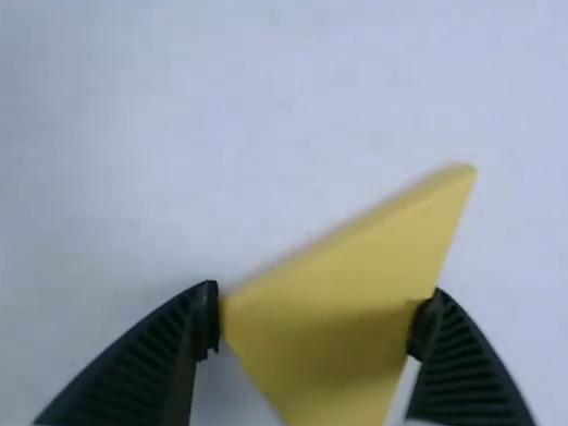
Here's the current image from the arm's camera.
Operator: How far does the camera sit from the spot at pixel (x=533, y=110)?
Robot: ~11.1 cm
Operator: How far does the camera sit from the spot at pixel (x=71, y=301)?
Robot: ~13.3 cm
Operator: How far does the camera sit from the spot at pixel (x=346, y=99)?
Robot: ~11.1 cm
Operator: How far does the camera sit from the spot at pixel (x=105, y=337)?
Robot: ~13.5 cm
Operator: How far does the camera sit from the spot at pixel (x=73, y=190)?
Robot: ~12.2 cm
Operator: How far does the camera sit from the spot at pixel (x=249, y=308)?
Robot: ~13.0 cm
